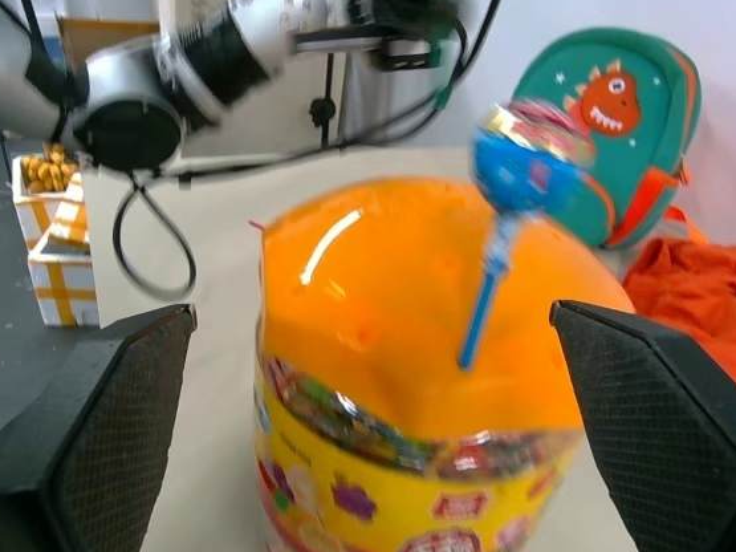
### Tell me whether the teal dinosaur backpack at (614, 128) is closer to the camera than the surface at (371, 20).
nope

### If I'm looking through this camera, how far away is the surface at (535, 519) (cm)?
21.3 centimetres

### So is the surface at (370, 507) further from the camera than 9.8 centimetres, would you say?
yep

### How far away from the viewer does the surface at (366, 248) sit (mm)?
187 millimetres

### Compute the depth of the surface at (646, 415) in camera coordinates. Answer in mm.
74 millimetres

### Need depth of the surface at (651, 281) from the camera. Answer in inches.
22.5 inches

